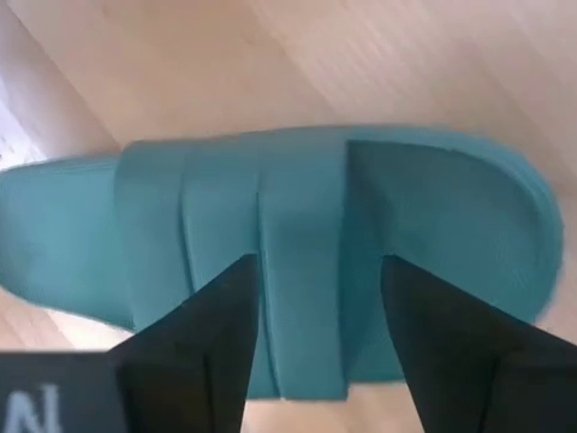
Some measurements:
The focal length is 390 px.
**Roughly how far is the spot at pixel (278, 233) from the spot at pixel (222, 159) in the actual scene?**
roughly 3.4 centimetres

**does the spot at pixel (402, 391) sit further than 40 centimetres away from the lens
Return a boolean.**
false

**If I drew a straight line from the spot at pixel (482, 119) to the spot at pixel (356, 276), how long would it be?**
roughly 7.2 centimetres

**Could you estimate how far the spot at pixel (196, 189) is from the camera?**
roughly 13.4 centimetres

